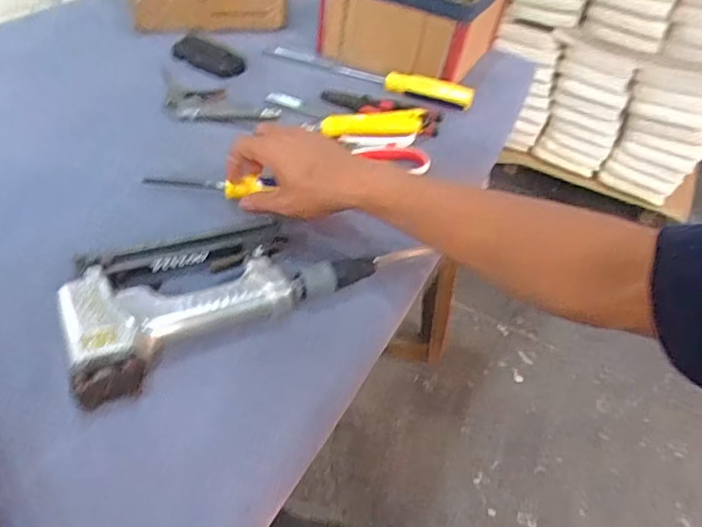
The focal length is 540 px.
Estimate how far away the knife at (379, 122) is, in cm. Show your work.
Edges: (317, 129), (424, 121)
True size across the view ~ 12.4 cm
Size in the image = sqrt((424 - 317)**2 + (129 - 121)**2) = 107 px
Distance = focal length * true size / size in the image = 540 * 12.4 / 107 = 62.6 cm
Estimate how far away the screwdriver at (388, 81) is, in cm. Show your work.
Edges: (267, 50), (473, 100)
True size across the view ~ 28.6 cm
Size in the image = sqrt((473 - 267)**2 + (100 - 50)**2) = 212 px
Distance = focal length * true size / size in the image = 540 * 28.6 / 212 = 72.8 cm
